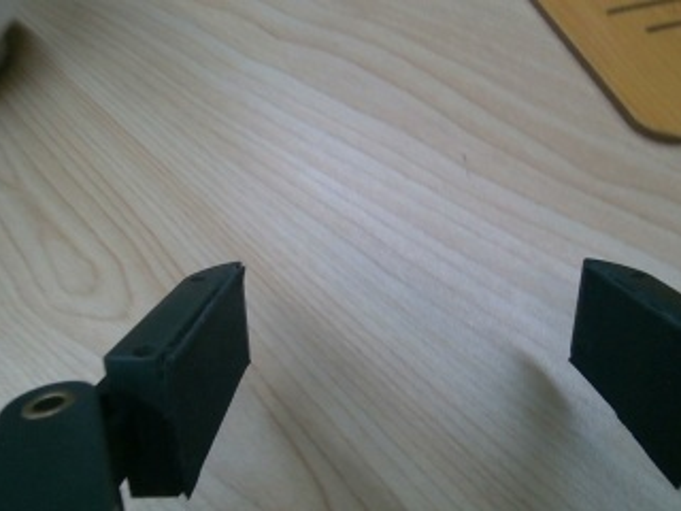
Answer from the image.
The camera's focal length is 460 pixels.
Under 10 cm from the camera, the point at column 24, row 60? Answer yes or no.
No
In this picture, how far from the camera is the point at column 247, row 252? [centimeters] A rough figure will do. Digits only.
13
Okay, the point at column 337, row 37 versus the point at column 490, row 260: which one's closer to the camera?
point at column 490, row 260
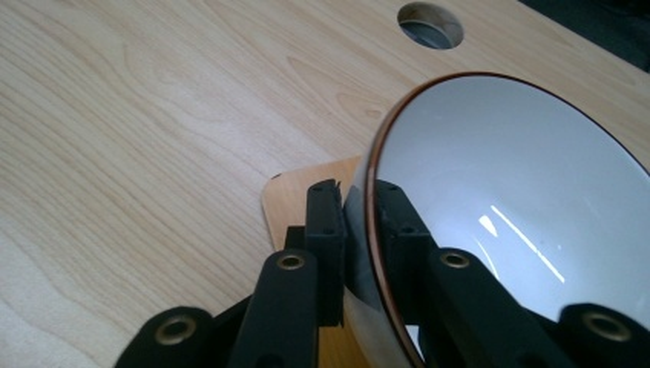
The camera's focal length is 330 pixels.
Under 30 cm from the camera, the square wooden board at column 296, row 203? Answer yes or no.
Yes
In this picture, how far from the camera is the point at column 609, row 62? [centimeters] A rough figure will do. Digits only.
25
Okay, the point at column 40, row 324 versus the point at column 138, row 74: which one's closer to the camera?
point at column 40, row 324
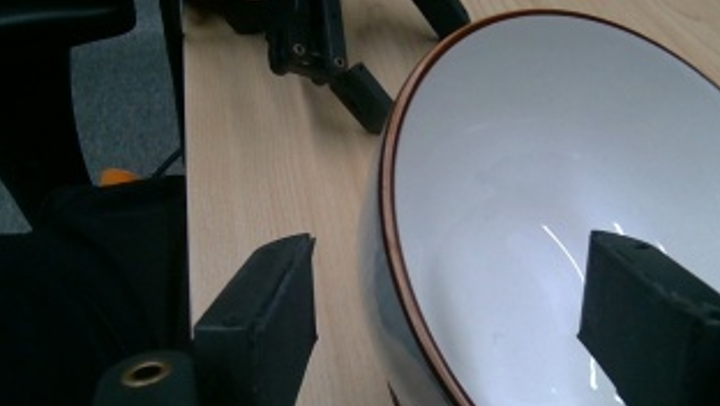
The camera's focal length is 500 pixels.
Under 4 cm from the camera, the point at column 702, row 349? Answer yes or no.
No
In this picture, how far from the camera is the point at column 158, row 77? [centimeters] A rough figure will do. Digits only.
132
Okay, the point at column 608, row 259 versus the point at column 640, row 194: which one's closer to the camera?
point at column 608, row 259
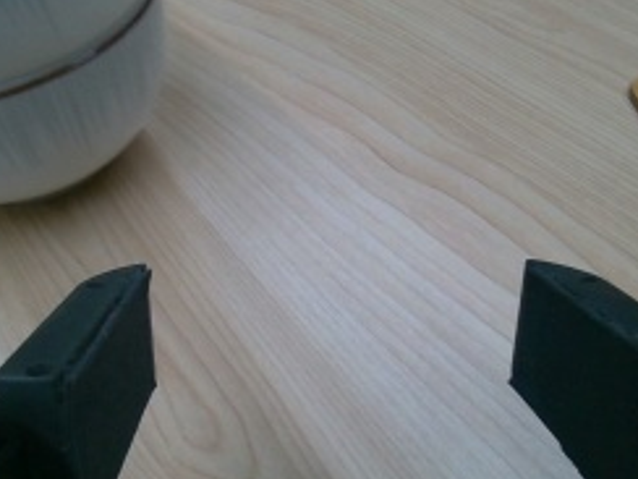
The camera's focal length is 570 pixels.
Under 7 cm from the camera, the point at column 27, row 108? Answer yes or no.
No
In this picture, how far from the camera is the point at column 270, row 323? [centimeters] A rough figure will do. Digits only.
17
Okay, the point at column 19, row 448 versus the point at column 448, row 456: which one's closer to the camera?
point at column 19, row 448
